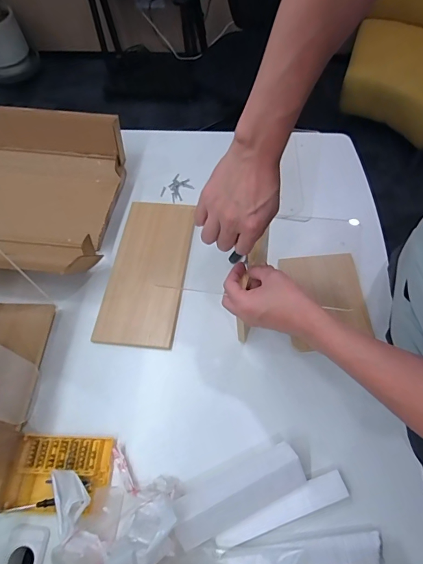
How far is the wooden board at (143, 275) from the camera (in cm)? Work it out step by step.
Edges: (159, 203), (130, 346)
True size ≈ 31.3 cm
Apparent size = √((159 − 130)² + (346 − 203)²) = 146 px
Focal length ≈ 370 px
Distance = focal length × true size / apparent size = 370 × 31.3 / 146 = 79.3 cm
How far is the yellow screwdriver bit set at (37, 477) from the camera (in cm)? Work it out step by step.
Edges: (8, 477), (112, 476)
True size ≈ 16.7 cm
Apparent size = √((112 − 8)² + (477 − 476)²) = 104 px
Distance = focal length × true size / apparent size = 370 × 16.7 / 104 = 59.4 cm
